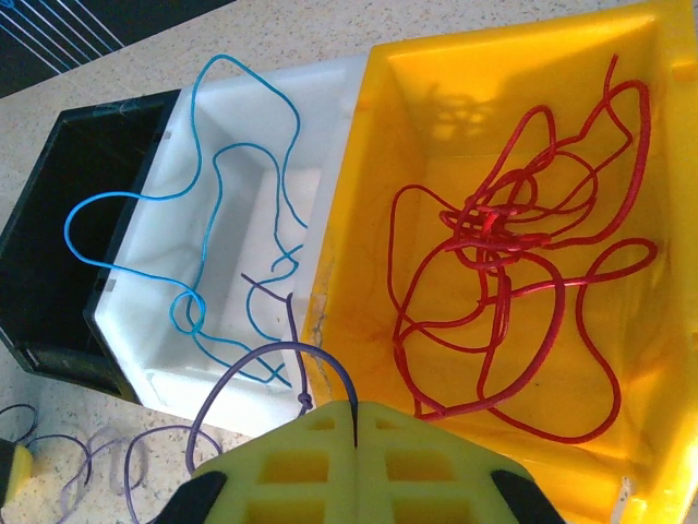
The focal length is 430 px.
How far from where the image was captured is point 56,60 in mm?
499

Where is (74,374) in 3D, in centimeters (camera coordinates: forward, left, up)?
(26.7, 17.4, -6.9)

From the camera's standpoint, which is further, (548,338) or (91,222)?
(91,222)

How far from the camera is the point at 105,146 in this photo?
0.309 m

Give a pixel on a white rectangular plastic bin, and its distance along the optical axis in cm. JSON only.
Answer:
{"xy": [316, 74], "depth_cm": 20.6}

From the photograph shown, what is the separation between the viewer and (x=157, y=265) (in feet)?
0.758

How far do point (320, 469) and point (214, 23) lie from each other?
0.455 m

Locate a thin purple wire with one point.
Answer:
(281,345)

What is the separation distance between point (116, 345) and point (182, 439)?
0.080 m

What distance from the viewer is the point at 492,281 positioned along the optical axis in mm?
209

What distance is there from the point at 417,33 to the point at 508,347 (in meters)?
0.228

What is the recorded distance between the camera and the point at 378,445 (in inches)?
2.80

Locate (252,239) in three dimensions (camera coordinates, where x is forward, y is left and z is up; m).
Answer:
(0.287, 0.066, 0.018)

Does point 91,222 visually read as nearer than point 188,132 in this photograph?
No

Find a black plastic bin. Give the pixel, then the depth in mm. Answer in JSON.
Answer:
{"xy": [75, 142], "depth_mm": 299}

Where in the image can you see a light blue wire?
(153, 201)

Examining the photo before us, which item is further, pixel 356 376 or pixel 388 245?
pixel 388 245

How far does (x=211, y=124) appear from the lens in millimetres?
247

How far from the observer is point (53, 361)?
27.3 centimetres

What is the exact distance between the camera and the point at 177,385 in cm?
21.9

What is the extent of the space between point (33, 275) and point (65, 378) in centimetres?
7.4

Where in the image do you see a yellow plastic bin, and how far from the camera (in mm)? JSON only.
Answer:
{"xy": [436, 87], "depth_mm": 198}
